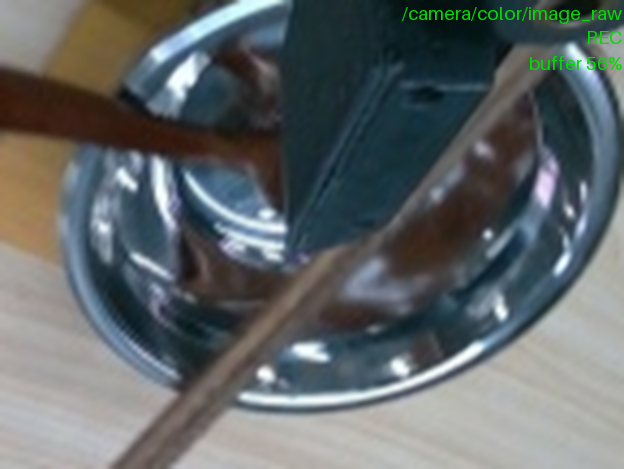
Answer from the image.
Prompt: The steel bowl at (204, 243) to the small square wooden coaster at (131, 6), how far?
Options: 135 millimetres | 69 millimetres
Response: 69 millimetres

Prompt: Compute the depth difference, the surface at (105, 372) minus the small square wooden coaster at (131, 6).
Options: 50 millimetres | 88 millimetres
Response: 88 millimetres

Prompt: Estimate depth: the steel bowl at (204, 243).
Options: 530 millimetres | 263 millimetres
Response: 263 millimetres

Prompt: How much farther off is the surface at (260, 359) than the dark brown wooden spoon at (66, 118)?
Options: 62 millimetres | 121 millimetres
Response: 62 millimetres

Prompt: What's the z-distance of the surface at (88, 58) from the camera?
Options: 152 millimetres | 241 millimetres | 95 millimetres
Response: 241 millimetres

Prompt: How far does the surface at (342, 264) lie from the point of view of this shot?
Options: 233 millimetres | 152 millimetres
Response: 233 millimetres

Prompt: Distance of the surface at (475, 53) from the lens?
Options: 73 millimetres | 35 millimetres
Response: 73 millimetres

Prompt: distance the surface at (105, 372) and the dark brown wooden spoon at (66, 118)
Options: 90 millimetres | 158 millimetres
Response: 158 millimetres

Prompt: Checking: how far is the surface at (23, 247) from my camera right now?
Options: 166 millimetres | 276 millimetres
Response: 276 millimetres

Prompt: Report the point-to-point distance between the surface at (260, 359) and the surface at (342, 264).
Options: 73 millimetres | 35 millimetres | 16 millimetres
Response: 35 millimetres

